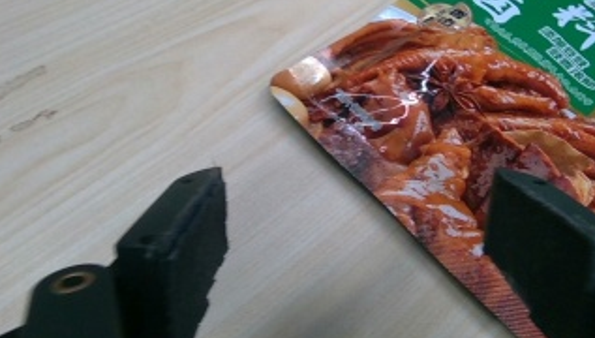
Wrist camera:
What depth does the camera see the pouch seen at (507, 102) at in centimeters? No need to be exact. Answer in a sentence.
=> I'd estimate 17 centimetres.
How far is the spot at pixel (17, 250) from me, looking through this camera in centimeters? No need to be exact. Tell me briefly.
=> About 15 centimetres.
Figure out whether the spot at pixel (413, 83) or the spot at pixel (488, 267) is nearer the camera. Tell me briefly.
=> The spot at pixel (488, 267).
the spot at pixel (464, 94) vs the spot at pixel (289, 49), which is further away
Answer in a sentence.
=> I think the spot at pixel (289, 49).
